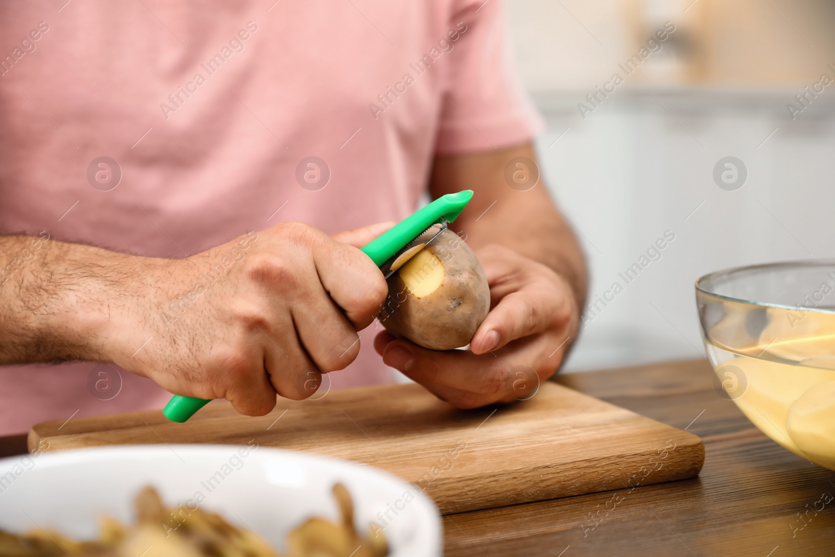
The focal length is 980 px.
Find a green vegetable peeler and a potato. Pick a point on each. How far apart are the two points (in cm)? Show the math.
Green vegetable peeler: at (382, 257), depth ≈ 46.8 cm
Potato: at (438, 296), depth ≈ 46.7 cm
Gap in the image plane ≈ 3.2 cm
Depth gap = 46.8 − 46.7 = 0.1 cm
Distance = √(gap in the image plane² + depth gap²) = √(3.2² + 0.1²) = 3.2 cm
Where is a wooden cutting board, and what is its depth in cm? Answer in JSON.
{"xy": [434, 442], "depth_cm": 46.8}
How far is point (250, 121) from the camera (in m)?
0.670
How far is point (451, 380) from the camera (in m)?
0.494
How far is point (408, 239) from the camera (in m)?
0.469
